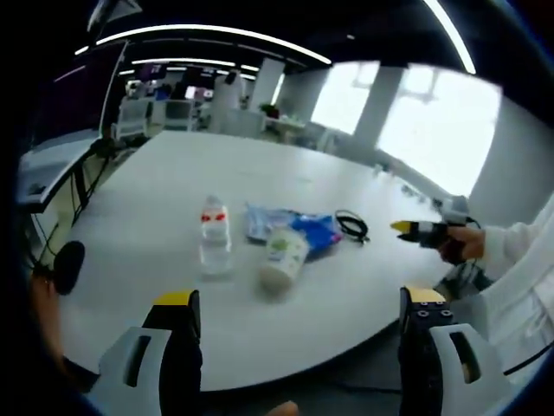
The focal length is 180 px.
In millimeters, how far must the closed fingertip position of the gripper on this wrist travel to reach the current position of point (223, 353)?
145

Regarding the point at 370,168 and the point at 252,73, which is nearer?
the point at 370,168

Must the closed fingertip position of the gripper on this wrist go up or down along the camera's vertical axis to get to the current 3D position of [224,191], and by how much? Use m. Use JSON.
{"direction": "up", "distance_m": 0.106}

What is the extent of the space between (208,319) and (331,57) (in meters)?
5.326

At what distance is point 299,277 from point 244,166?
0.489m

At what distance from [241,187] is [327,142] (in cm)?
291.4

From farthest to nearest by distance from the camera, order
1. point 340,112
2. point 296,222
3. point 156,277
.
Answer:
point 340,112
point 296,222
point 156,277

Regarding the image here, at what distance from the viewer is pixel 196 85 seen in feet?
7.511

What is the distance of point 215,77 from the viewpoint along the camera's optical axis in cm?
235.1

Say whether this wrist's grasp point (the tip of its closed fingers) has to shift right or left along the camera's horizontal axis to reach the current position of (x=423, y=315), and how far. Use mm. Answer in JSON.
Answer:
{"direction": "right", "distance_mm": 63}

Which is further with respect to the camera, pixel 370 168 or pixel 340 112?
pixel 340 112

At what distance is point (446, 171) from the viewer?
1.767 m

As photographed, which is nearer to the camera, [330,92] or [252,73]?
[330,92]

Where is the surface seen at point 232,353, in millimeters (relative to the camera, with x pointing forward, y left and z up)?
(162, 75, -166)

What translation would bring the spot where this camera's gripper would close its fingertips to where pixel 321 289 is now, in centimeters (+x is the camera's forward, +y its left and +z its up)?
(16.7, -4.7, -8.0)

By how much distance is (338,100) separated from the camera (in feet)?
11.358

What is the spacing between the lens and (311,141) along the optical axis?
3120 millimetres

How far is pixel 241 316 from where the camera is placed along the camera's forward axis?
0.210 m

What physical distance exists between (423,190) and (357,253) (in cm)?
235.5

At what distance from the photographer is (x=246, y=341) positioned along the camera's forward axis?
0.595 feet

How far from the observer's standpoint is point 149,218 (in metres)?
0.286

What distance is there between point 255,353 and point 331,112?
4.390 meters

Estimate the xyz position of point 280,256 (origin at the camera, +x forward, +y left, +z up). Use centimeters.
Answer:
(25.6, 2.2, -6.1)

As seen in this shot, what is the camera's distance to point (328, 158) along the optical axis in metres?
1.274

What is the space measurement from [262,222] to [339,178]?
61.6 cm

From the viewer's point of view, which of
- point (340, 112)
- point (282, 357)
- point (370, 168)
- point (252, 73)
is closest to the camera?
point (282, 357)

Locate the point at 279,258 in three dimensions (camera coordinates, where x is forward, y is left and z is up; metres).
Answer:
(0.253, 0.023, -0.064)
